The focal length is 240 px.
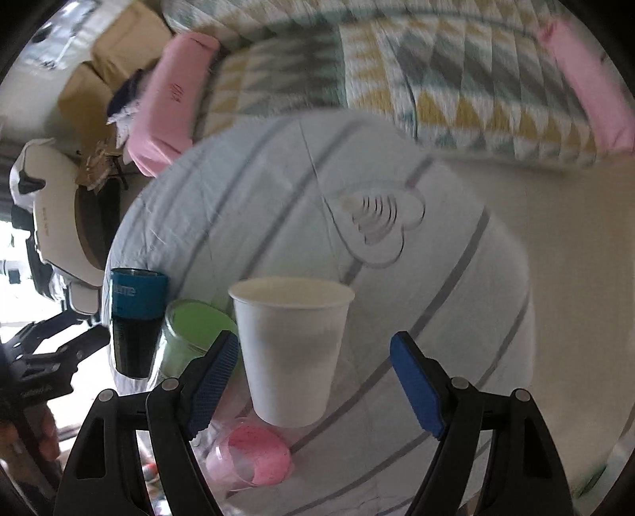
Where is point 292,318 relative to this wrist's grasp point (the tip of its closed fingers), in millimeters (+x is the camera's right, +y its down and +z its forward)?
(-11, -15, -13)

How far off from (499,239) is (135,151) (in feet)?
2.834

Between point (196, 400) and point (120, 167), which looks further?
point (120, 167)

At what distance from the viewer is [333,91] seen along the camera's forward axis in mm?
537

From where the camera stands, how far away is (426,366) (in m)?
0.083

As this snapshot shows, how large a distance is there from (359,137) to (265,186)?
0.287 feet

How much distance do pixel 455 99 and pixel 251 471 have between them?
81.9 cm

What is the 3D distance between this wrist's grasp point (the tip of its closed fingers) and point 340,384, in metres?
0.068

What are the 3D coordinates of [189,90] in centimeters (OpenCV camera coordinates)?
(-42.5, -62.4, 58.6)

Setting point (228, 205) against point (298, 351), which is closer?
point (298, 351)

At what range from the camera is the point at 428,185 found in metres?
0.154

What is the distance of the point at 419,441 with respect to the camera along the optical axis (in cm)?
15.1

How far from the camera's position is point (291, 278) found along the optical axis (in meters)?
0.181

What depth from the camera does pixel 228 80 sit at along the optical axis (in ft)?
2.079

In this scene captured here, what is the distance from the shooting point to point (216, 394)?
8.6cm

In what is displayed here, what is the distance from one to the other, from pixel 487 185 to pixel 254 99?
750 mm

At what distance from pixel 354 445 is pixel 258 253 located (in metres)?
0.182

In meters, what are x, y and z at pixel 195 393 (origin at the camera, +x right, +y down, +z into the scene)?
(-0.041, 0.042, 0.070)

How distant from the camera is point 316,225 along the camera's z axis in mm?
179

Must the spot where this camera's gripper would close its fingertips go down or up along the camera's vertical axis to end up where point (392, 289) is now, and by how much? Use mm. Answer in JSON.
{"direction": "up", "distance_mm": 25}

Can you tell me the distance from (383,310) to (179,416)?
140 mm

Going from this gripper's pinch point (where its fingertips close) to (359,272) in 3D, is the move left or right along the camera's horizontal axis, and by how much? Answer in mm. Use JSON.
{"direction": "right", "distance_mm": 31}

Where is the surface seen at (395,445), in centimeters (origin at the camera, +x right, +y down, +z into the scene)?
(6.8, 14.3, 15.7)

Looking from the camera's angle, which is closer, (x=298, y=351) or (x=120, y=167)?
(x=298, y=351)

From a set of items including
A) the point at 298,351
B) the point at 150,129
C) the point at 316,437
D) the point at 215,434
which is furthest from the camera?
the point at 150,129

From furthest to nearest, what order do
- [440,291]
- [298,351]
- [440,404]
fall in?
1. [440,291]
2. [298,351]
3. [440,404]

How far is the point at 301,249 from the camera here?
7.15 inches
